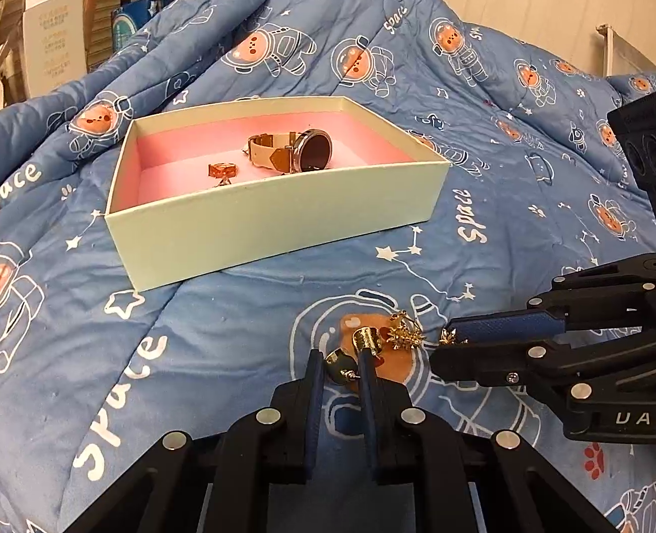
[request] Estimate the camera's range to the point at <258, 75>. Use inches. Round it. Just the number.
[reply] 12
[request] Could you estimate how far the point at <377, 305> is from the camera (inches)? Round it. Just the number.
[reply] 6
[request] How far away does the point at <349, 160> sit from the point where this was shot (inches)? Round it. Just the number.
[reply] 11
[request] How far into the scene is the point at <504, 92>, counting from the camera (inches)? Round it. Just the number.
[reply] 17
[request] Taking the point at <232, 328> as the closer one, how much farther is the point at <554, 147> (inches)? Round it. Just the number.
[reply] 12
